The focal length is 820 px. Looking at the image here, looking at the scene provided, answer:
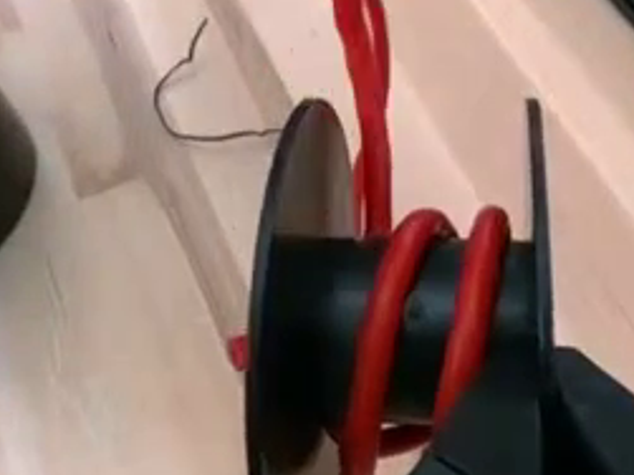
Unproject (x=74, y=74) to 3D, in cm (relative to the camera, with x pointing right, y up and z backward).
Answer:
(-9.6, 6.6, -35.2)

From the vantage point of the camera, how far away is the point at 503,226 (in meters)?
0.113

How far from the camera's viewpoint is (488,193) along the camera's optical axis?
29.0cm

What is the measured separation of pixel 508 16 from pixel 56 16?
194 mm

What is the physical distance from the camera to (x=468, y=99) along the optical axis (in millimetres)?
315

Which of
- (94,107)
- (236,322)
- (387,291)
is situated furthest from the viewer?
(94,107)

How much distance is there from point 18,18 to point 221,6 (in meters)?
0.087

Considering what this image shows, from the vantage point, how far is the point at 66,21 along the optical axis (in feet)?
1.213

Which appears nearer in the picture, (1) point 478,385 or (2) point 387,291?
(1) point 478,385

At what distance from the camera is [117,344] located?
0.925 feet

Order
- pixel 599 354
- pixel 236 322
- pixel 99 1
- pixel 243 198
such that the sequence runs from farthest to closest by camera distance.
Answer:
pixel 99 1 > pixel 243 198 > pixel 236 322 > pixel 599 354

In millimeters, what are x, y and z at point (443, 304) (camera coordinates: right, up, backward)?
(18, -9, -111)

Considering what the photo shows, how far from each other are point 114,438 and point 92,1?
20.1cm

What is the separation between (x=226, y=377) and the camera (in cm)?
26.9

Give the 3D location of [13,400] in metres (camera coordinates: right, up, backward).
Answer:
(-0.095, -0.052, -0.277)

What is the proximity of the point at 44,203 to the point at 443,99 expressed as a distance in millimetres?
154

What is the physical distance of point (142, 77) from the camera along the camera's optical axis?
0.346 metres

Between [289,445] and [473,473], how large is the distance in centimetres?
4.6

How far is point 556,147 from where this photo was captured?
0.296 m

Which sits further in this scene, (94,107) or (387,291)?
(94,107)

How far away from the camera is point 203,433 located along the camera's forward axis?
260 millimetres

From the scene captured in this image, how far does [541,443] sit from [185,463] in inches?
7.76

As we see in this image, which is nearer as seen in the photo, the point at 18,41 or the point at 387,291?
the point at 387,291
